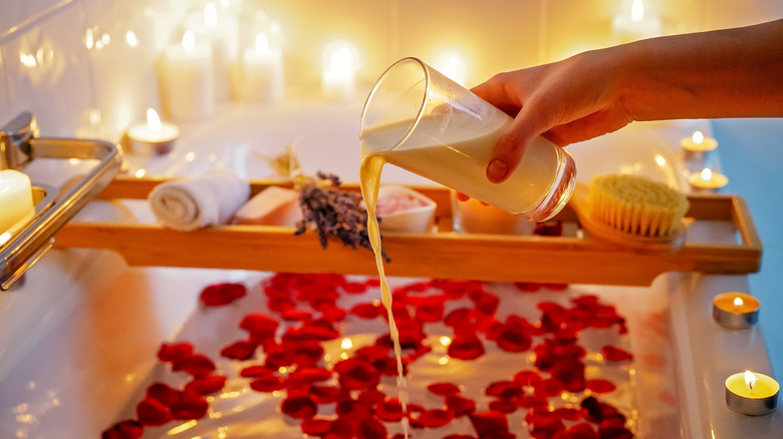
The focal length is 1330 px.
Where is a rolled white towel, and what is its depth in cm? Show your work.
Position in the image: (199, 199)
Opposite edges: (152, 208), (249, 189)
Span in pixels = √((249 − 152)² + (208 − 189)²) = 99 px
True span ≈ 9.2 cm
Depth = focal length × true span / span in pixels = 1330 × 9.2 / 99 = 123.6 cm
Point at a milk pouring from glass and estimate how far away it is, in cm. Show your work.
Position in the image: (459, 142)
Opposite edges: (370, 94), (567, 200)
Span in pixels = √((567 − 370)² + (200 − 94)²) = 224 px
True span ≈ 16.3 cm
Depth = focal length × true span / span in pixels = 1330 × 16.3 / 224 = 96.8 cm
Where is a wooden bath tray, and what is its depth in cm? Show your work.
Position in the image: (422, 248)
Opposite edges: (60, 238), (758, 258)
Span in pixels = √((758 − 60)² + (258 − 238)²) = 698 px
True span ≈ 64.7 cm
Depth = focal length × true span / span in pixels = 1330 × 64.7 / 698 = 123.3 cm
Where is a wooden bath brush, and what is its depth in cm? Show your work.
Position in the image: (631, 211)
Opposite edges: (571, 196), (686, 226)
Span in pixels = √((686 − 571)² + (226 − 196)²) = 119 px
True span ≈ 10.9 cm
Depth = focal length × true span / span in pixels = 1330 × 10.9 / 119 = 121.8 cm
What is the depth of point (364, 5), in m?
1.774
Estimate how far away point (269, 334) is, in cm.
137.6
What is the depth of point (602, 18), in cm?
173.5
